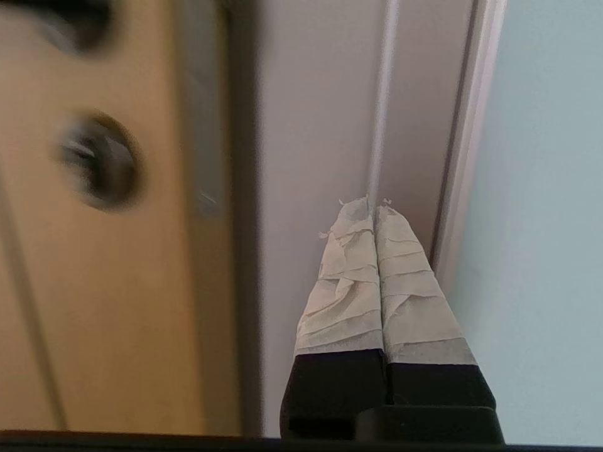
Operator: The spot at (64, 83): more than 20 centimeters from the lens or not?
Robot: yes
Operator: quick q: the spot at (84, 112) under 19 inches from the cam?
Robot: yes
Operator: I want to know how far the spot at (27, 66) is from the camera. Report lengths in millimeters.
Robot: Approximately 271 millimeters.
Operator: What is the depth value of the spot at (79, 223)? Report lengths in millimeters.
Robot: Somewhere near 291 millimeters.
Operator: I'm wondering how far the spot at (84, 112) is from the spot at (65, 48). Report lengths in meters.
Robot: Approximately 0.037 meters.
